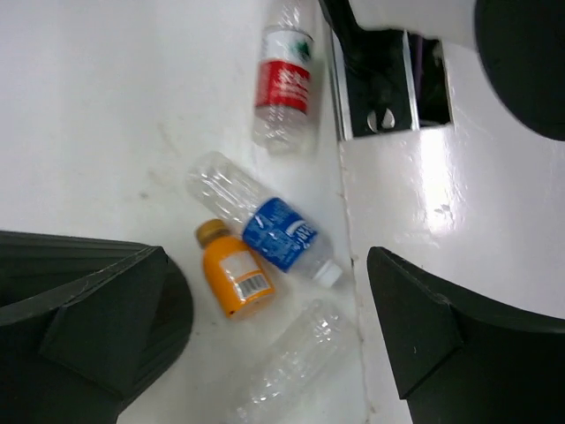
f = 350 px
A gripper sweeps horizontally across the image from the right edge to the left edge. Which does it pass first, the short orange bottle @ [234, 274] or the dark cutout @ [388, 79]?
the dark cutout
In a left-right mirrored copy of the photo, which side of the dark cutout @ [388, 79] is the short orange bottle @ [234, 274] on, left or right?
right
